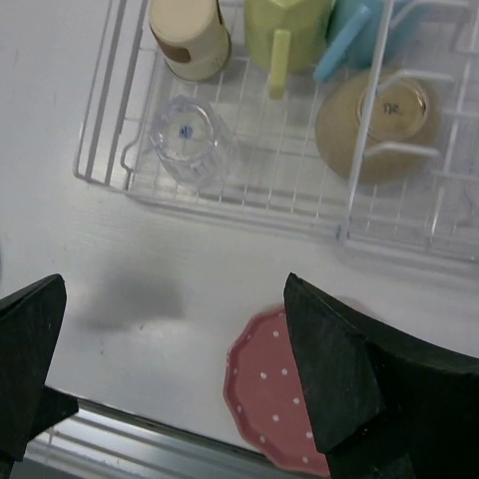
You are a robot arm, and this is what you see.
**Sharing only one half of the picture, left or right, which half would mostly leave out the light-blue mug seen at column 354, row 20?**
left

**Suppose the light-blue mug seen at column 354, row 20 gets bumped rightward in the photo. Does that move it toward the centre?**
no

